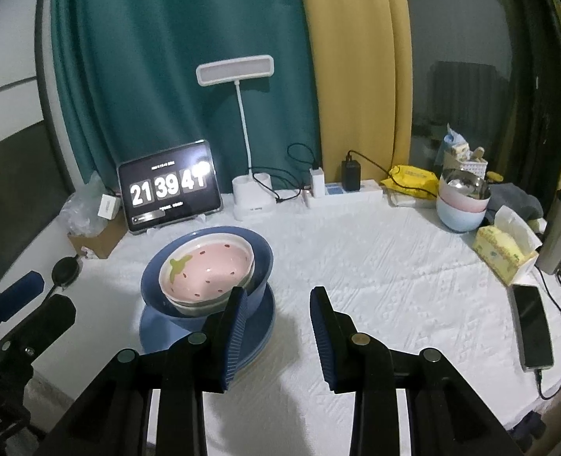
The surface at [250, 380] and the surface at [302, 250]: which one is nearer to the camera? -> The surface at [250, 380].
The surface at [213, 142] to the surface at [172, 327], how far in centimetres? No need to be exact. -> 46 cm.
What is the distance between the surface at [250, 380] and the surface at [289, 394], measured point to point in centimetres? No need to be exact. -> 5 cm.
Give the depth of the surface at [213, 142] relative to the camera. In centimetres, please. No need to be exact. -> 58 cm.
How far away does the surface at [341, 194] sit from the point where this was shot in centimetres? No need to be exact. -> 55 cm.
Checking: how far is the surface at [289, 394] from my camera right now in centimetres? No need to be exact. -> 23 cm.
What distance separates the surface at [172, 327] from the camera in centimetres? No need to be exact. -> 29 cm.
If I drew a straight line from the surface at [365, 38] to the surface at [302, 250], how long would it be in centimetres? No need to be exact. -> 46 cm.
